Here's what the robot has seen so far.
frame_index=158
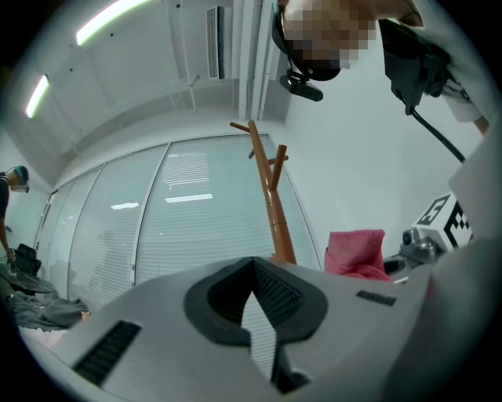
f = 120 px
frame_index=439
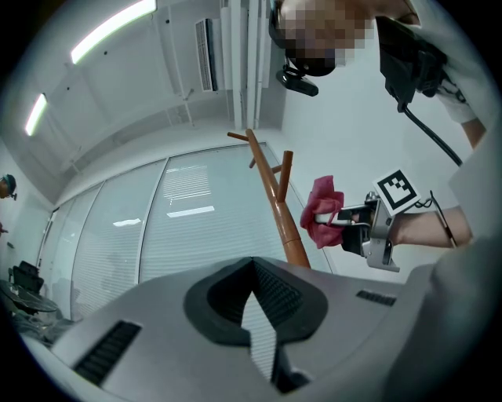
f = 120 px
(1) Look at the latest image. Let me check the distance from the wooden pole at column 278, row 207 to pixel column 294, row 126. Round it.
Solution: 48 in
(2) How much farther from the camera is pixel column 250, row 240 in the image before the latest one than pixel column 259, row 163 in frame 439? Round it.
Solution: 12 in
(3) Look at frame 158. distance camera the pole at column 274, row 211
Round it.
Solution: 8 in
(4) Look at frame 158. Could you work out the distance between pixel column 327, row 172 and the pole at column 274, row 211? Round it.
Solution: 32 in
